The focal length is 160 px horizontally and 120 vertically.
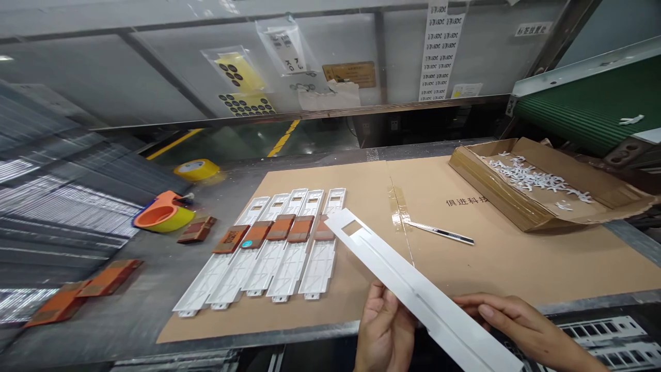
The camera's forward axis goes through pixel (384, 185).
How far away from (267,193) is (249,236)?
0.19 meters

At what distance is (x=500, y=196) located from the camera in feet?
1.35

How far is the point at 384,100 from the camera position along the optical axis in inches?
21.49

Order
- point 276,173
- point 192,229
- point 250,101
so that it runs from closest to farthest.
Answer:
point 192,229, point 250,101, point 276,173

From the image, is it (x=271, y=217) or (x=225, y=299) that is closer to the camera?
(x=225, y=299)

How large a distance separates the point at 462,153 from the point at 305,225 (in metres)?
0.51

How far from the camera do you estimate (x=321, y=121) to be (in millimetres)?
2277

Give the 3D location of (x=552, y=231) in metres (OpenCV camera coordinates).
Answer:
(0.382, 0.138, 0.373)

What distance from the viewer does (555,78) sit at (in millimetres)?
467

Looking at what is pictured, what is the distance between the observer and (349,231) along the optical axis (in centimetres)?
28.2

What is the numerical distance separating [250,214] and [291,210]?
12.1 cm

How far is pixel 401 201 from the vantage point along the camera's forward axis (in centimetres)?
45.9

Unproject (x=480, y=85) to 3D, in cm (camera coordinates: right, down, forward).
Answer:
(30.7, -42.6, 52.4)

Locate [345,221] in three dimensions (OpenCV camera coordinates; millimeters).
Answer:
(-66, 80, 278)

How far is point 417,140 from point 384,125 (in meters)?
0.84

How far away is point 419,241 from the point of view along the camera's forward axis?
0.37 m

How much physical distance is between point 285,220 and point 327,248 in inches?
5.81

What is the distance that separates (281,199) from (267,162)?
1.024 feet

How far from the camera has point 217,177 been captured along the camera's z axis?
24.90 inches

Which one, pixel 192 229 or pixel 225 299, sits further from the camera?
pixel 192 229

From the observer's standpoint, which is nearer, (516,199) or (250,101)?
(516,199)

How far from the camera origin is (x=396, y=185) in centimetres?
51.1

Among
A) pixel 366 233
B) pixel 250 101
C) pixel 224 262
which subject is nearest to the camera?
pixel 366 233
